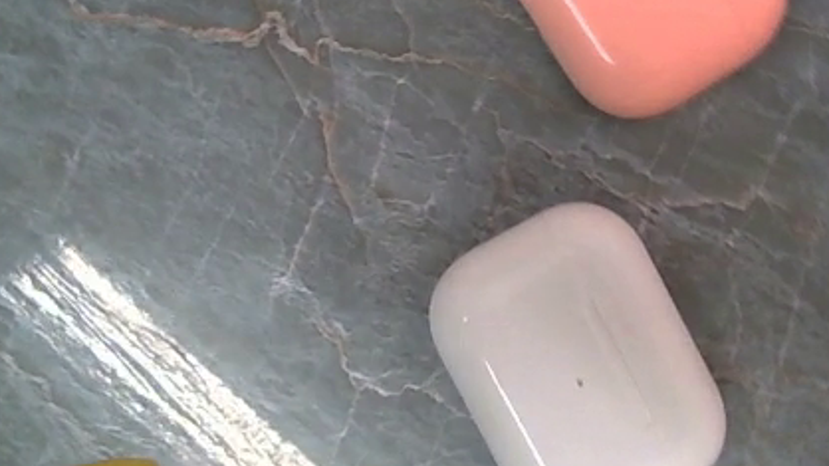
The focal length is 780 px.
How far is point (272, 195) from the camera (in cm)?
16.1
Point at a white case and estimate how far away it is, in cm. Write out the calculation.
Pixel: (578, 363)
Edge pixels: (475, 421), (679, 315)
Apparent size = sqrt((679 - 475)**2 + (421 - 315)**2) = 230 px
Physical size ~ 4.3 cm
Depth = focal length * physical size / apparent size = 780 * 4.3 / 230 = 14.6 cm
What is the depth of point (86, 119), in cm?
16.1
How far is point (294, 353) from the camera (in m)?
0.163
